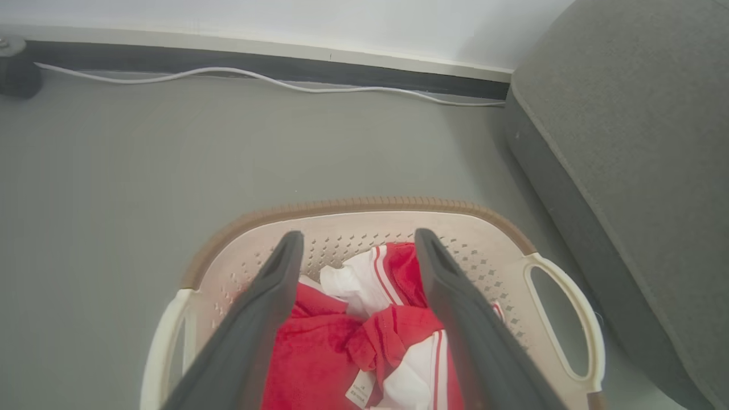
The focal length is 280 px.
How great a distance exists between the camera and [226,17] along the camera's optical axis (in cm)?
42.3

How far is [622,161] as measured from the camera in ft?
1.10

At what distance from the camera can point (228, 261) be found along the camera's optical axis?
209mm

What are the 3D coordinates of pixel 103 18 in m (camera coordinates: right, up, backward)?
(-0.391, 0.297, -0.381)

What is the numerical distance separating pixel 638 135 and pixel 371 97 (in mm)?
429

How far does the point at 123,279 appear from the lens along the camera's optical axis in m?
0.30

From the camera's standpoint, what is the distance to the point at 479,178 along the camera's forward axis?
526 mm

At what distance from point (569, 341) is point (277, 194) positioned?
0.48 metres

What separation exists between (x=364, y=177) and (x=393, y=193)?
0.181 feet

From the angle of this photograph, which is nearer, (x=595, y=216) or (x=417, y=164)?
(x=595, y=216)

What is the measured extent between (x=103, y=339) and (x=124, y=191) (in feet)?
0.60

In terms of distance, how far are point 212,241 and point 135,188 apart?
0.26 metres

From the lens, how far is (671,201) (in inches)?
11.45

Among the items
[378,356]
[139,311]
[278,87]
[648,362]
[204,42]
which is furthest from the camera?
[278,87]

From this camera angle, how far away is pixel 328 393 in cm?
23.9

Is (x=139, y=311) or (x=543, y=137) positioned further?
(x=543, y=137)

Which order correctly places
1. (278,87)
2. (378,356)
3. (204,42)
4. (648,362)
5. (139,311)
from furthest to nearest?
(278,87) > (204,42) > (648,362) > (139,311) > (378,356)

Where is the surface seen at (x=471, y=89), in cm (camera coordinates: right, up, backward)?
(24.8, 30.2, -64.7)

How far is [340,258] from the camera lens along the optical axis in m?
0.31

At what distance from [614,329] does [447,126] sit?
0.45 m

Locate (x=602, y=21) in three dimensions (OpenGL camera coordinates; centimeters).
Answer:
(31.3, 26.1, -34.7)

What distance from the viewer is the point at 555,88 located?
1.359 ft

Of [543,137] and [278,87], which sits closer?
[543,137]
